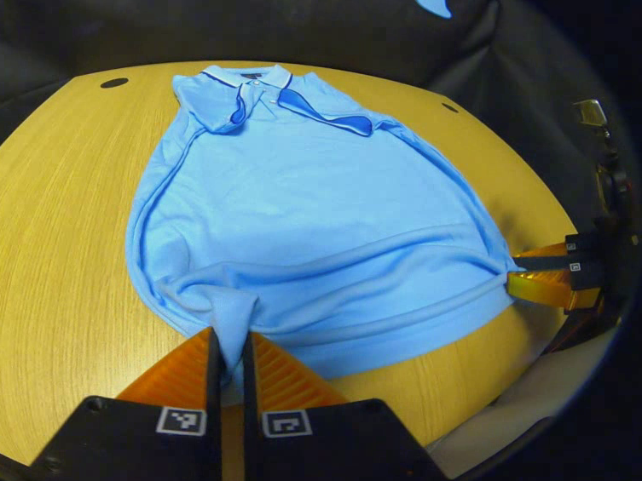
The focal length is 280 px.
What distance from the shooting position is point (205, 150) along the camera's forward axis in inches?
9.20

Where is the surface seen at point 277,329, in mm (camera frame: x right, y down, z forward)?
(-23, 59, 151)

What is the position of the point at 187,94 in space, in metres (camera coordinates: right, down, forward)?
(-0.168, -0.232, 0.292)

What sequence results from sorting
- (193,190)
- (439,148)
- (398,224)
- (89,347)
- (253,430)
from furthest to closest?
(439,148) > (398,224) > (193,190) > (89,347) > (253,430)

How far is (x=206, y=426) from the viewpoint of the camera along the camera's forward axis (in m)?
0.06

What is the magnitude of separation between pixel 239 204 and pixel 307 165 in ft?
0.29

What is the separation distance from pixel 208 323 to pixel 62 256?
122mm

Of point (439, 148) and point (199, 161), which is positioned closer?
point (199, 161)

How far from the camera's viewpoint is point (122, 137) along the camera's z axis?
0.715 feet

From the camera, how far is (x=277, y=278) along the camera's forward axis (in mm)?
171

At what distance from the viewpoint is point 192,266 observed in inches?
6.42

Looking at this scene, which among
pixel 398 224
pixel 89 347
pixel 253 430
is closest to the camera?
pixel 253 430

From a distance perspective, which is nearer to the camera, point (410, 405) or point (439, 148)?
point (410, 405)

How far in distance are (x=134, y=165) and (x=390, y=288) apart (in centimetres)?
24.8

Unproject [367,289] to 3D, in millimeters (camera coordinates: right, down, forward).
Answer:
(33, 37, 183)

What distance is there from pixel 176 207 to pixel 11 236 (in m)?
0.15

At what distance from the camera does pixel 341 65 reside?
0.55m

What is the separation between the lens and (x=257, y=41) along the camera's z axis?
0.43 metres

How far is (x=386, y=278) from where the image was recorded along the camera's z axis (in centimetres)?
19.2

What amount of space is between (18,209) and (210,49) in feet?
1.74

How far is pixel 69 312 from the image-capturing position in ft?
0.36

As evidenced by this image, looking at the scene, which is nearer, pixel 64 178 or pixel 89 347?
pixel 89 347

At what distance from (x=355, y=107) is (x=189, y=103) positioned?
9.51 inches
